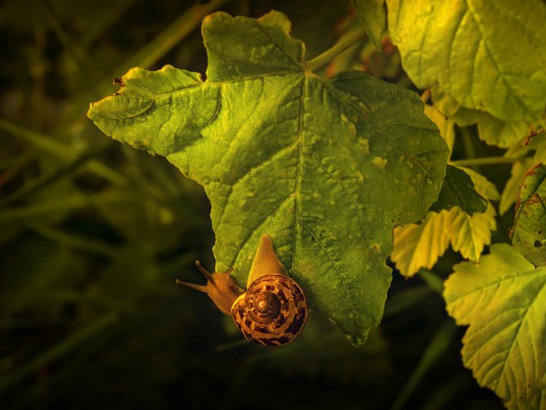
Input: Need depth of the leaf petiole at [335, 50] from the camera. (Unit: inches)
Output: 11.4 in.
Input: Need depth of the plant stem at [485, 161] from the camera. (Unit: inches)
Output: 12.5 in.
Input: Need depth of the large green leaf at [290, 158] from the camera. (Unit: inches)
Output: 10.8 in.
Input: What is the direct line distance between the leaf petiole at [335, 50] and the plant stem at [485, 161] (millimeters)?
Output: 79 mm.
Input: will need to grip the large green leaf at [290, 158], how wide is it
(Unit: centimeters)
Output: 10.8 cm.
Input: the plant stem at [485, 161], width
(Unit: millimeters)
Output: 3 mm.
